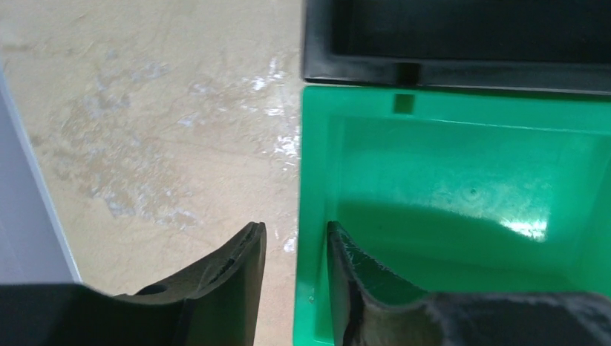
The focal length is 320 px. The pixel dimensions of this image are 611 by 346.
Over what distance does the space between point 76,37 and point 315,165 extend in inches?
7.39

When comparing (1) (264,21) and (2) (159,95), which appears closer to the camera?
(1) (264,21)

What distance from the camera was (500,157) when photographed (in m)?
0.175

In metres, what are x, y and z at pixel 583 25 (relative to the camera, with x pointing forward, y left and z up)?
(0.149, -0.133, 0.071)

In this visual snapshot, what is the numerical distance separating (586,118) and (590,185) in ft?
0.349

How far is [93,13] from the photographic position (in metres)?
0.196

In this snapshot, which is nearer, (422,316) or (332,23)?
(422,316)

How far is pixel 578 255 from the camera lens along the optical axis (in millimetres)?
181

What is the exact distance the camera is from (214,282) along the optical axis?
3.07 inches

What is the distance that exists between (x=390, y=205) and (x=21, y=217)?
1.008 feet

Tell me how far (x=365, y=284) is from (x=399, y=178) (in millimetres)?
124

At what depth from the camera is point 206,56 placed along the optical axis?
0.191 metres

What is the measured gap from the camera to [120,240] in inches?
9.95

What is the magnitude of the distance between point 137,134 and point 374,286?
201 millimetres

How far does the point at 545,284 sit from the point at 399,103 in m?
0.165

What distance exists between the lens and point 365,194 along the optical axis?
197 mm

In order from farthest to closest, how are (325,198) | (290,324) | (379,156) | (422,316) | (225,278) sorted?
(290,324) → (379,156) → (325,198) → (225,278) → (422,316)

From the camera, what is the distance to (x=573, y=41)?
152 mm

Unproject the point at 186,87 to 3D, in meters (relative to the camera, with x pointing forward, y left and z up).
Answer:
(0.200, 0.074, 0.053)

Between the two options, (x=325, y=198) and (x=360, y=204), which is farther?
(x=360, y=204)

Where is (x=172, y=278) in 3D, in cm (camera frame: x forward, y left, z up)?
(8.3, 3.4, -2.7)

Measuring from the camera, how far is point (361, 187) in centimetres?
19.6

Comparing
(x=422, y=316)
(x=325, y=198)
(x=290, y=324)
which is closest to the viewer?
(x=422, y=316)
